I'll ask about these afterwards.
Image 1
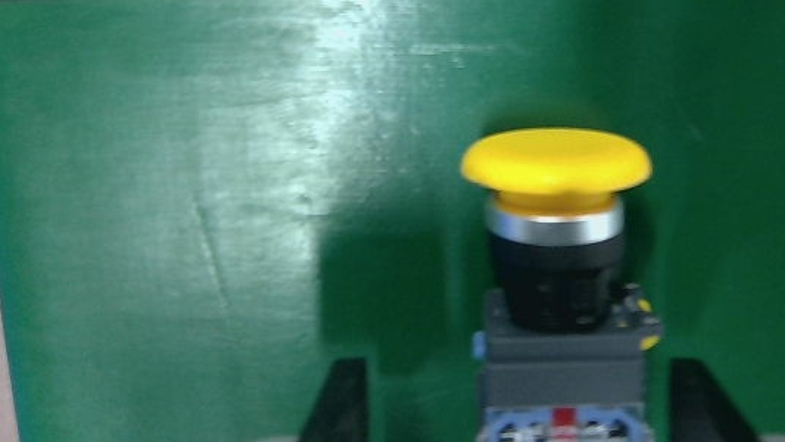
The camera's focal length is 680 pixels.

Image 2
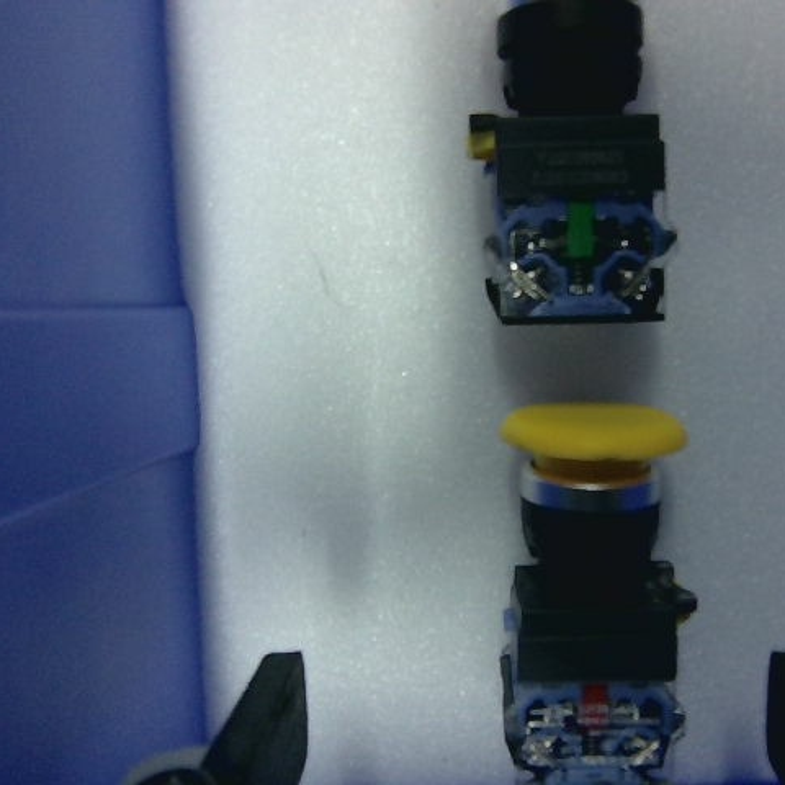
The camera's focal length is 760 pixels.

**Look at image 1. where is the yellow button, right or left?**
right

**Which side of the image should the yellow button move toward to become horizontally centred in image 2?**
left

